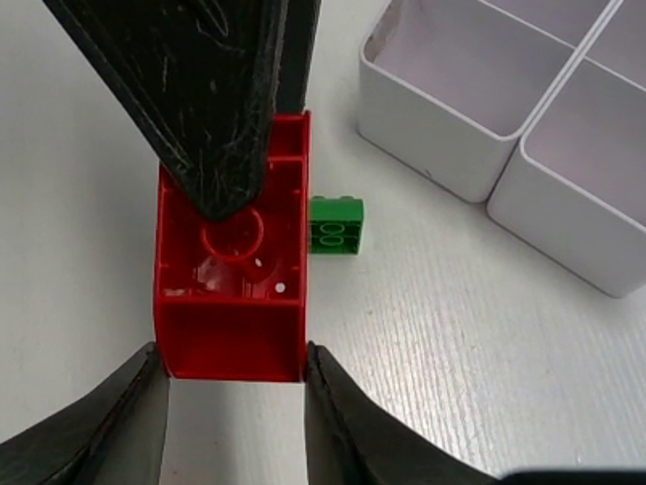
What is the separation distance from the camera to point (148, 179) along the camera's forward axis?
39.0 cm

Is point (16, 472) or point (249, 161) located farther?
point (249, 161)

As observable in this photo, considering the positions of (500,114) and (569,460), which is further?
(500,114)

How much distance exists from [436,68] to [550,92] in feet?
0.278

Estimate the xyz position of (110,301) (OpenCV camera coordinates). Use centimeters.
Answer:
(-12.5, 3.4, 35.8)

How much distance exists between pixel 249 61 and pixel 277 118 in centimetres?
2.0

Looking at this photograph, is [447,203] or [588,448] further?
[447,203]

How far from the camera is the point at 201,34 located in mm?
124

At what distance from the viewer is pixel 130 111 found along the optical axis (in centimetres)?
12.5

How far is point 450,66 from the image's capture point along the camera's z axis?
1.217 ft

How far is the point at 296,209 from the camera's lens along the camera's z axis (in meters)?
0.140

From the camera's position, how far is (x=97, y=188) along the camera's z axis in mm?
387

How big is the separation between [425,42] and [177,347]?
281 millimetres

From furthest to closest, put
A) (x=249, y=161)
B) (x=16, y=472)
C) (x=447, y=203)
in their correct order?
(x=447, y=203) → (x=249, y=161) → (x=16, y=472)

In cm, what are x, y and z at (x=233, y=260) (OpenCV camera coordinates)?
(-1.9, 0.4, 13.5)

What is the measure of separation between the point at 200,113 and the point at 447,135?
0.236 m

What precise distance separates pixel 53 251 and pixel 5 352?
0.067 metres

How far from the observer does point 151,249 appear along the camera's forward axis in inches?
14.60

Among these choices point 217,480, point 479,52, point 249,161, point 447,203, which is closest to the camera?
point 249,161

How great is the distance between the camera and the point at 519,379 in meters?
0.343

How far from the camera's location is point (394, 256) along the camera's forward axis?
37.1cm

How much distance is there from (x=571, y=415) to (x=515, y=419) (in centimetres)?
2.9

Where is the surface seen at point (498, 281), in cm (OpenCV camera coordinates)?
(9.9, 2.3, 36.5)
